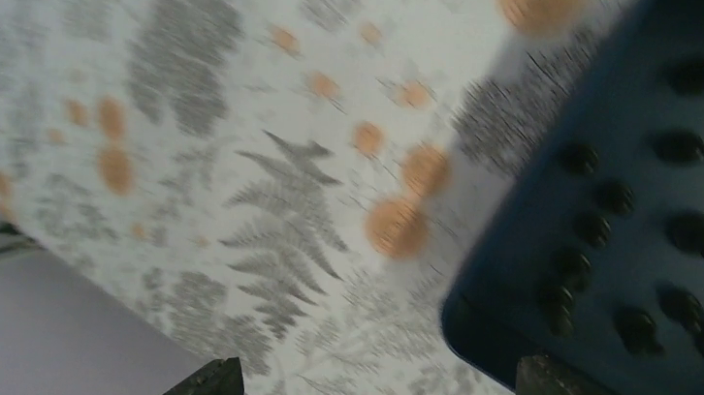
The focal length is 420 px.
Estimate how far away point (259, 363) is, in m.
0.34
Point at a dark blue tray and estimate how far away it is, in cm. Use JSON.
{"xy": [698, 379], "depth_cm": 21.9}
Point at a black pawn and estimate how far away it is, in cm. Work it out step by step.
Position in the image: (695, 75)
Edge pixels: (690, 57), (702, 93)
Span in pixels = sqrt((702 - 690)^2 + (93 - 57)^2) = 38 px
True span ≈ 1.7 cm
Depth = focal length * true span / span in pixels = 420 * 1.7 / 38 = 18.8 cm
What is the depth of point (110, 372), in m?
0.36
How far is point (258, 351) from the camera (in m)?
0.33
